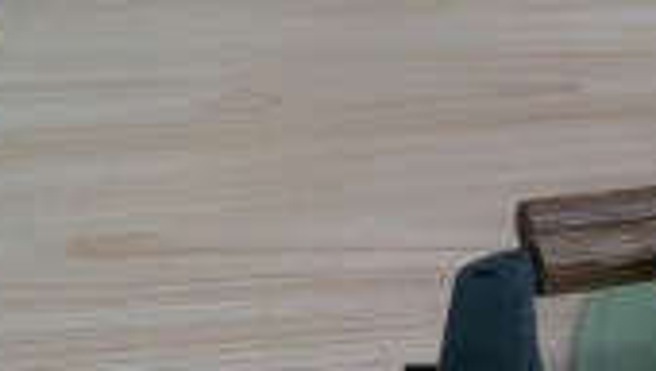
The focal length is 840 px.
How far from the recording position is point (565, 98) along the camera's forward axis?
25.9cm

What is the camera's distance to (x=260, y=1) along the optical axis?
30.1 centimetres

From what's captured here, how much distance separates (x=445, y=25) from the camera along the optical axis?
0.956 ft

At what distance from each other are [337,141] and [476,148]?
1.55 inches

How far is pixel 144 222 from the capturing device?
0.22 m

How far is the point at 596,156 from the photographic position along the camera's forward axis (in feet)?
0.78

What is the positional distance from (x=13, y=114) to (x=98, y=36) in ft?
0.14

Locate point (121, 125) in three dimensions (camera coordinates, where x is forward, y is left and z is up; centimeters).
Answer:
(25.0, 5.4, 1.6)

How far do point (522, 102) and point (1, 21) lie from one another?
0.534ft

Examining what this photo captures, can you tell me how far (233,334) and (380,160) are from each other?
70 millimetres

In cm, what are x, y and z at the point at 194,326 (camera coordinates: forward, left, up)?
(19.4, 2.8, -3.2)

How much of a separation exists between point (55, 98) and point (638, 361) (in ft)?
0.58

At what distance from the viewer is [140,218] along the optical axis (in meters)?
0.22

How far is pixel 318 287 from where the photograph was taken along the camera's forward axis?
7.92 inches

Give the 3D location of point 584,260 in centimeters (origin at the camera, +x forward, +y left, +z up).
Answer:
(9.6, -3.1, -0.9)

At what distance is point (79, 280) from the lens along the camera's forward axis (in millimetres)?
206

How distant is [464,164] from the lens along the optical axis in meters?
0.23

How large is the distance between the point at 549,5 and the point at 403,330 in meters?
0.16
